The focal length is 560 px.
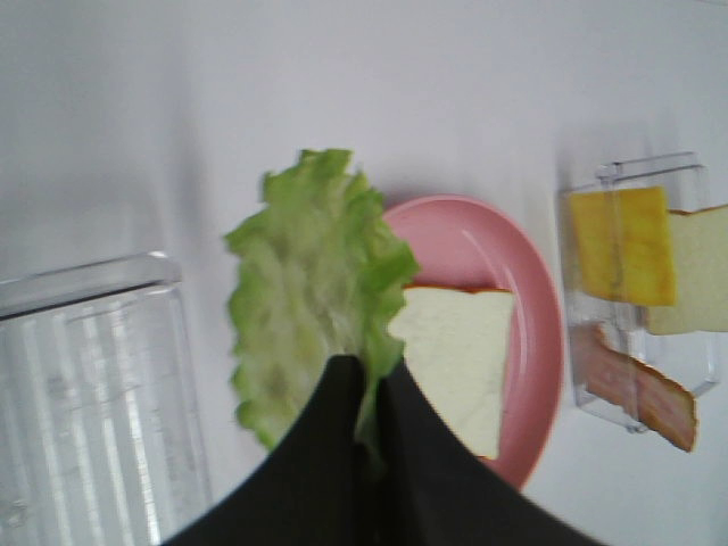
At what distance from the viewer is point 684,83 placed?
0.549m

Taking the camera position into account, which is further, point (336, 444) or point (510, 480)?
point (510, 480)

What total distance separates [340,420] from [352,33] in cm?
28.6

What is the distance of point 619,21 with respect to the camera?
48.8 centimetres

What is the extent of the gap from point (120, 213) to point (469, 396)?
22.6 centimetres

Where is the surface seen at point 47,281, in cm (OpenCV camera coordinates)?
(-13.5, 1.4, 24.2)

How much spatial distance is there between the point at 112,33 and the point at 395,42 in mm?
165

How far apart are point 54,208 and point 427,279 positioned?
210 mm

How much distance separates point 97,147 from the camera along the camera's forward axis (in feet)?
0.832

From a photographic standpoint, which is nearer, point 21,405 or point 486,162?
point 21,405

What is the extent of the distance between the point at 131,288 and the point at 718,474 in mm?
623

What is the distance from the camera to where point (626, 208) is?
38.8 centimetres

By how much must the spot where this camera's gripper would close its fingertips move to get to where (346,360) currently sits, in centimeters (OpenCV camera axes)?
(-0.3, -0.9, -0.7)

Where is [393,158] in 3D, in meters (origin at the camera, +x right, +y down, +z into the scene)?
(0.019, -0.056, 0.349)

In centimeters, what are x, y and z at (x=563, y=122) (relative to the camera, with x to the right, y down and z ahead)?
(15.9, -9.9, 44.5)

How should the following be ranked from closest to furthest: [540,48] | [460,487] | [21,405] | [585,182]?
1. [460,487]
2. [21,405]
3. [540,48]
4. [585,182]

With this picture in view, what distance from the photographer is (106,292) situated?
25.6 cm

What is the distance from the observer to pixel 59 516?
24.4 centimetres

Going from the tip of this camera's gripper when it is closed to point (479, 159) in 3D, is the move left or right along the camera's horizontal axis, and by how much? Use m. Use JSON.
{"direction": "right", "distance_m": 0.082}

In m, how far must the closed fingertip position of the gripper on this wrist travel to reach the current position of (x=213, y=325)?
0.180

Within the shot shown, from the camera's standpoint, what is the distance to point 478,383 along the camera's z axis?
35.4 cm

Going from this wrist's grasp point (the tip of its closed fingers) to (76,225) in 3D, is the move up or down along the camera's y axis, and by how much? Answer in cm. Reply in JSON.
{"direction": "up", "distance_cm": 4.2}

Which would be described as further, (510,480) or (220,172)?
(510,480)

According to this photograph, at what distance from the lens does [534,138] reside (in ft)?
1.393

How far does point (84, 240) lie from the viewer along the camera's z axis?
0.251 meters

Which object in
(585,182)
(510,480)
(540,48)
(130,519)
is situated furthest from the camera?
(585,182)

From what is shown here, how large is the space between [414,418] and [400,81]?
294 mm
